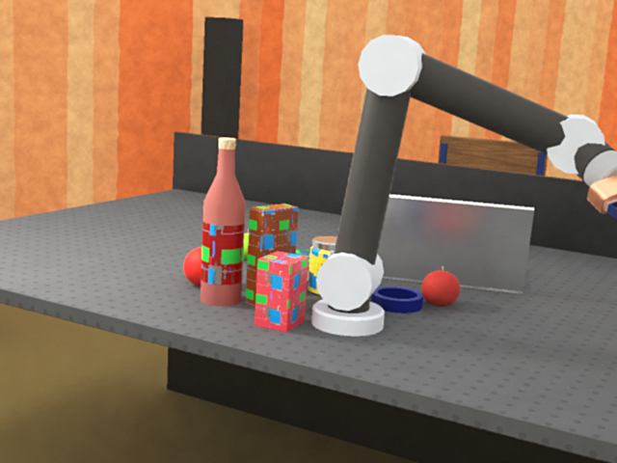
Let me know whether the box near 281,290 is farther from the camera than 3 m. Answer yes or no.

No.

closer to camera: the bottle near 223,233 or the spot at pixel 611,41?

The bottle near 223,233.

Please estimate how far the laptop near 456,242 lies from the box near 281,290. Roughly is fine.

0.5 m.

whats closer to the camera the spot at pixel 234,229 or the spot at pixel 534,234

The spot at pixel 234,229.

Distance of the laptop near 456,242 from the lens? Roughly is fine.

1.8 m.

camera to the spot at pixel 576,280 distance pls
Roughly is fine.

1.9 m.

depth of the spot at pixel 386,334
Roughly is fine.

1.5 m.

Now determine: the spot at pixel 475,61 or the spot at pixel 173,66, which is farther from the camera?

The spot at pixel 475,61.

